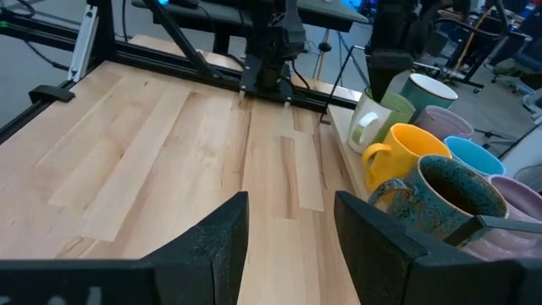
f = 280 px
### Would a gripper nudging the dark mug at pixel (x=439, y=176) straight to the image's vertical midline push it left or right?
Left

### If this photo were printed and then turned round through a full circle, which side would the handle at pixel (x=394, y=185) be on, left or right?
Right

### Would telling the robot to swing its gripper leftward in the camera frame send it toward it or away from it, with respect to the handle?
Away from it

### Which way should the dark mug be pushed to move it toward the nearest side edge of the photo, left or right?
Right

